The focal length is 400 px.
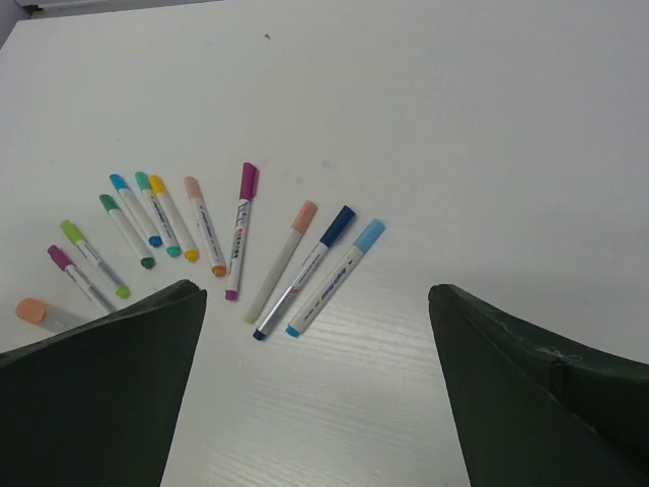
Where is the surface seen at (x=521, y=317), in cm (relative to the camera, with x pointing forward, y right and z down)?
(29.0, 14.6, 5.6)

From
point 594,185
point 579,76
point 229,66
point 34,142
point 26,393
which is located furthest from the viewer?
point 34,142

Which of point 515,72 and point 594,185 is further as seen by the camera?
point 515,72

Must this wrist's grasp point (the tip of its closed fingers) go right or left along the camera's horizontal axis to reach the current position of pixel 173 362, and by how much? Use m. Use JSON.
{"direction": "left", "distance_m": 0.042}

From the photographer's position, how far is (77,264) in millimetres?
439

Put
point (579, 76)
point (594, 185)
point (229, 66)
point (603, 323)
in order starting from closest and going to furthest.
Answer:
point (603, 323) < point (594, 185) < point (579, 76) < point (229, 66)

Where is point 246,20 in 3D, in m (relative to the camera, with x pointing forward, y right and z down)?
(0.508, -0.097, -0.282)

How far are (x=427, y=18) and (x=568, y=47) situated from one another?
0.141 metres

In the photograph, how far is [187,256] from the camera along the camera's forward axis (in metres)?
0.388

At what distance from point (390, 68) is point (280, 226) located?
0.659 feet

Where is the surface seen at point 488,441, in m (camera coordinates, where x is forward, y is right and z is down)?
(0.097, 0.041, 0.050)

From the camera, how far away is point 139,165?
467 mm

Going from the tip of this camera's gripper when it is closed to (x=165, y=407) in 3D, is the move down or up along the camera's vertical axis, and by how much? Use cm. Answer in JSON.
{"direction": "down", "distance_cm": 3.0}

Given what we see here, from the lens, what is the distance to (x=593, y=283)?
284 millimetres

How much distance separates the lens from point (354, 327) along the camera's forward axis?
32.4 centimetres

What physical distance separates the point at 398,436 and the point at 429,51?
14.13 inches

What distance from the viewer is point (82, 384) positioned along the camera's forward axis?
0.074m

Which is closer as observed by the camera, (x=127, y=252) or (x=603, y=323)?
(x=603, y=323)

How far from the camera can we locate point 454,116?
0.367 m

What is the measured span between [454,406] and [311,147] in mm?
320

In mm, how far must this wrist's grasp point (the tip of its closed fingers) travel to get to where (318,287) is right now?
189

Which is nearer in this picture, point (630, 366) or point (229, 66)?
point (630, 366)

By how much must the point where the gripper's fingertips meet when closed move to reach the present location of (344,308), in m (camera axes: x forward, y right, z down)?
(0.183, 0.021, 0.038)

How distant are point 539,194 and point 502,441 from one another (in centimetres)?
27.7

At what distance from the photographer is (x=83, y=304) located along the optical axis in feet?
1.362

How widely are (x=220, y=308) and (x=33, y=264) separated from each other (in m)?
0.262

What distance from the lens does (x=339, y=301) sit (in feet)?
1.101
